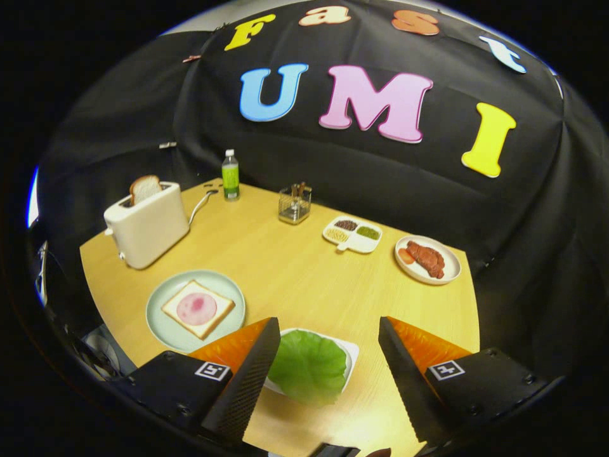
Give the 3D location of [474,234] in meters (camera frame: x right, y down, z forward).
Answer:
(0.629, 0.018, 0.585)

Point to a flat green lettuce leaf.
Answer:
[308, 367]

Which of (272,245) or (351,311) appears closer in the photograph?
(351,311)

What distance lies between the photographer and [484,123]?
384 mm

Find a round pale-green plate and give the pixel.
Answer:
(160, 311)

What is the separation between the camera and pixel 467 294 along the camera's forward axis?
356 mm

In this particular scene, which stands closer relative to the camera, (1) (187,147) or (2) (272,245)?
(2) (272,245)

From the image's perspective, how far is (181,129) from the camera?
0.901 m

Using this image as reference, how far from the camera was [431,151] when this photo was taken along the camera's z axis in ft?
1.743

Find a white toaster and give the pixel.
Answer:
(146,227)

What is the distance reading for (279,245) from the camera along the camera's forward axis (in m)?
0.549

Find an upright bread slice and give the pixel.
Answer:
(144, 188)

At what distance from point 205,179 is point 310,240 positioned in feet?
2.793

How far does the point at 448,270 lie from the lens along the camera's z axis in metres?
0.424

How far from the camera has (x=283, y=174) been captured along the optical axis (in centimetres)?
82.5

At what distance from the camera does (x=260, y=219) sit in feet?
2.184

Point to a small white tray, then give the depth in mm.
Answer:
[351,350], 274 mm

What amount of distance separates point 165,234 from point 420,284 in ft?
2.118

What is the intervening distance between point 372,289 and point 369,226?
0.265 m

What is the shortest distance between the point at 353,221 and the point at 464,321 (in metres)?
0.459

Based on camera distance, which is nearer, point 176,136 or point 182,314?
point 182,314

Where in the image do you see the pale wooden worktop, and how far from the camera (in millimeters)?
(297, 273), 456 millimeters

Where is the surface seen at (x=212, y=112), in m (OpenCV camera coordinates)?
(-0.489, -0.666, 0.818)
